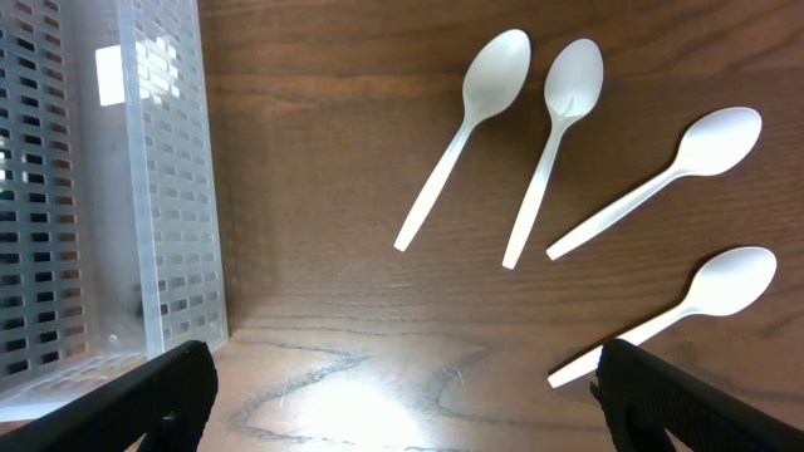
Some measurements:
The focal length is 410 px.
Query: Is the white spoon located at (498, 69) sitting left or right of the fingertips?
Result: Right
Query: Is the white basket located at (113, 276) sitting left or right of the fingertips?
Result: Left
Query: How far back from the lens is the white basket located at (113, 276) (metres)?
Result: 0.299 meters
Query: how much further forward from the gripper tips to the white spoon located at (498, 69)
[metres]
Result: 0.222 meters
